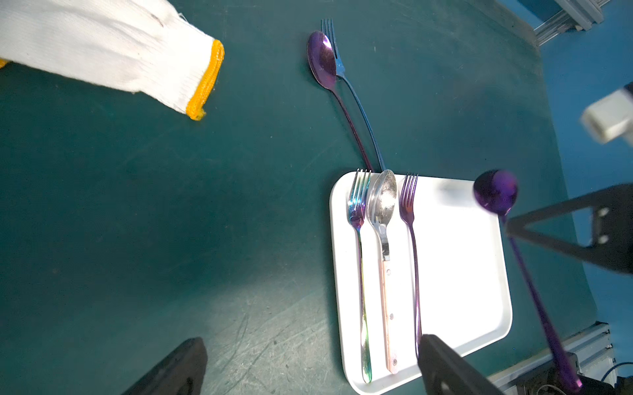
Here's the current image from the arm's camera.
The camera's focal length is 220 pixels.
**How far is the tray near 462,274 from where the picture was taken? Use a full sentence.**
In camera coordinates, the tray near 462,274 has a depth of 0.31 metres.

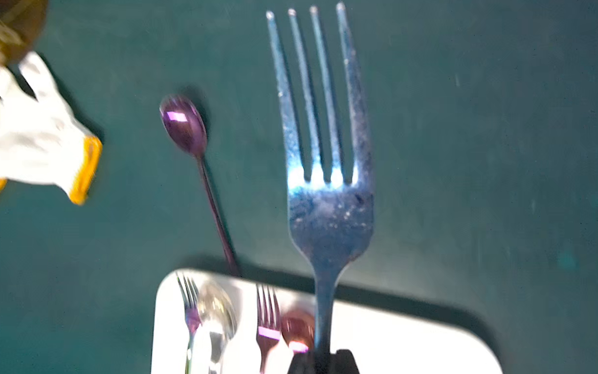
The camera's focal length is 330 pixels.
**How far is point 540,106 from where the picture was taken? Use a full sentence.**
In camera coordinates, point 540,106 has a depth of 0.24 metres.

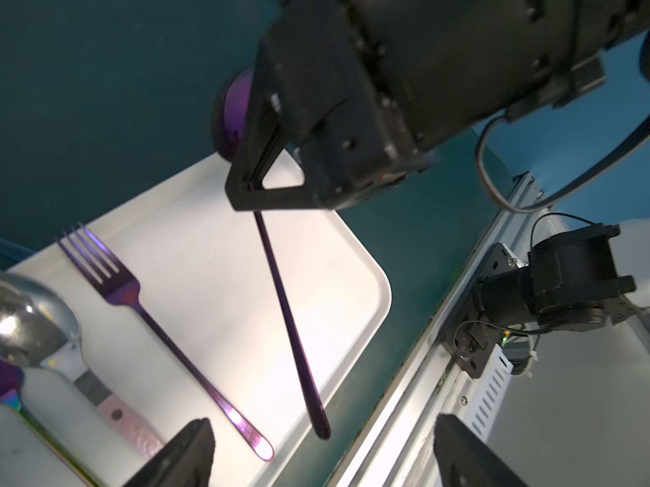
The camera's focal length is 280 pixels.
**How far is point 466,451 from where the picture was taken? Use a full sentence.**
In camera coordinates, point 466,451 has a depth of 0.07 metres.

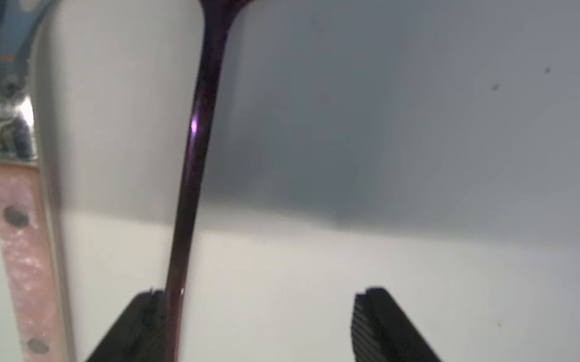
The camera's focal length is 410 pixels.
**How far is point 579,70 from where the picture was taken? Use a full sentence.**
In camera coordinates, point 579,70 has a depth of 0.10 metres.

